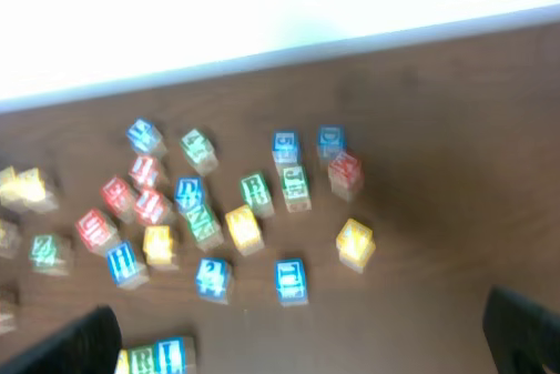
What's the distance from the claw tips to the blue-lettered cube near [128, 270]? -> 37.4 cm
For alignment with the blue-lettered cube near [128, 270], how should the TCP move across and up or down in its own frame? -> Left: 19.0 cm; down: 17.7 cm
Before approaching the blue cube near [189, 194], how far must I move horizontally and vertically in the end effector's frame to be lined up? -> Left: 12.4 cm; down: 10.5 cm
